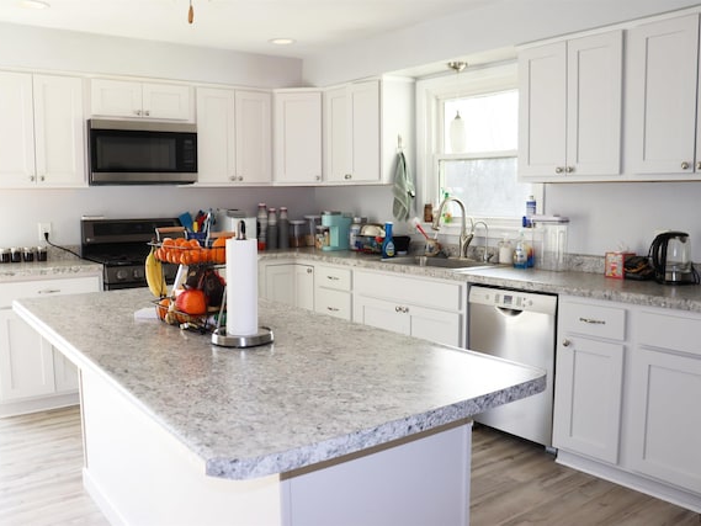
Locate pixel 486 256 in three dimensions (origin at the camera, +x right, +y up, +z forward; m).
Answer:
(0.86, 0.04, 4.25)

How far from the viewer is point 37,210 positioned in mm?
4518

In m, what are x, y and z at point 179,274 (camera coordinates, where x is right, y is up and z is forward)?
(-0.60, -0.04, 2.32)

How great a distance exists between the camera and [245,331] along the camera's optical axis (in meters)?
1.98

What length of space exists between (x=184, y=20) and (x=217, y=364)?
299 centimetres

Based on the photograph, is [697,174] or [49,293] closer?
[697,174]

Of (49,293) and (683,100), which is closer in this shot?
(683,100)

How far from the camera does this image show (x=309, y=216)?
5553mm

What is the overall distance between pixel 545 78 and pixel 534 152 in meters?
0.39

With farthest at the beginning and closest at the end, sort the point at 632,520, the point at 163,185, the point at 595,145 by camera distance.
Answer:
the point at 163,185, the point at 595,145, the point at 632,520

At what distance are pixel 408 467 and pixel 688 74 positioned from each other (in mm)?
2310

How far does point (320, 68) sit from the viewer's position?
513 centimetres

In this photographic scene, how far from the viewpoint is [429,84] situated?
184 inches

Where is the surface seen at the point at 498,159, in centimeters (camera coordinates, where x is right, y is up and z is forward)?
(96, 68, 435)

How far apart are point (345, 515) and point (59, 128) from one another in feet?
11.9

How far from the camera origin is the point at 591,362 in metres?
3.10

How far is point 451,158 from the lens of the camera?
15.1 feet

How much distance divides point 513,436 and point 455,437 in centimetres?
203

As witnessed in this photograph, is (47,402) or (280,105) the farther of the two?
(280,105)

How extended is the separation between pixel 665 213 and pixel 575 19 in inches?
42.9

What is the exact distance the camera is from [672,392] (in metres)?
2.82

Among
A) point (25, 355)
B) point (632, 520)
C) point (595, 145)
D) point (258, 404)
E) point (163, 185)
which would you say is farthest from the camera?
point (163, 185)

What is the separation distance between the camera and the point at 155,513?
7.34ft
